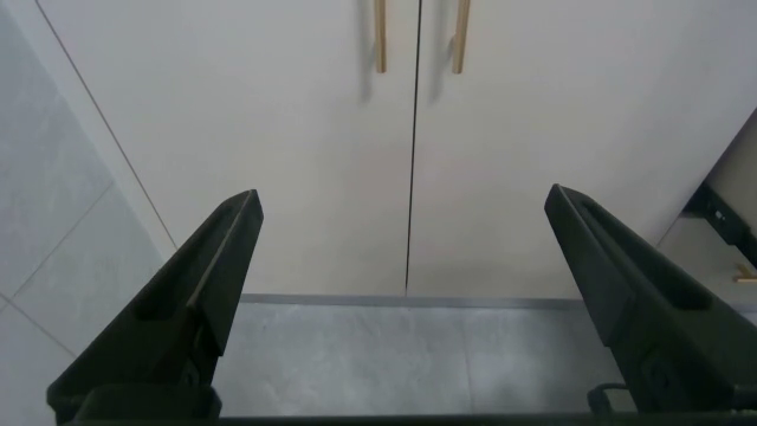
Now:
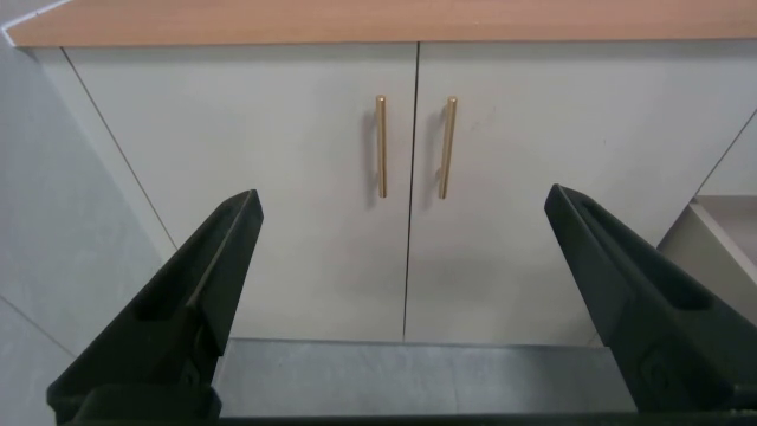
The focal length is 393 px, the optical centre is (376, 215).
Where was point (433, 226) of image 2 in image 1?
[443, 127]
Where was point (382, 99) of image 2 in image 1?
out of view
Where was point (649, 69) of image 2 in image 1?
out of view
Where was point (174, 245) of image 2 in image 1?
[127, 159]
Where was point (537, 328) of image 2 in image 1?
[562, 277]
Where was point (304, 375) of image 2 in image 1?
[292, 340]
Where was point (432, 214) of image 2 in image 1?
[442, 108]
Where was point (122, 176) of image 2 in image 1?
[49, 50]
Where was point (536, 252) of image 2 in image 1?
[568, 167]
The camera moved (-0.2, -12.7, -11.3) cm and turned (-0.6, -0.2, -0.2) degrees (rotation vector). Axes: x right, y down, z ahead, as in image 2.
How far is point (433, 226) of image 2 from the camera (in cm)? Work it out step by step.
Same point in image 1: (443, 127)
Lens distortion: small
With the camera's turn undone = (443, 127) rotated by (0.6, 0.2, 0.2) degrees = (445, 123)
Shift in y = 123 − 226 = -103 px
Pixels from centre = 123 − 215 = -92 px
Depth = (focal length × move down − pixels from centre × move ahead) / shift = (393 × (-12.7) − (-92) × (-11.3)) / (-103) = (-4991.1 − 1039.6) / (-103) = -6030.7 / (-103) = 58.6 cm
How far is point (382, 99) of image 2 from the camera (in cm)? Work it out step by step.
Same point in image 1: out of view, so can't triangulate
Depth by eye ≈ 41.1 cm
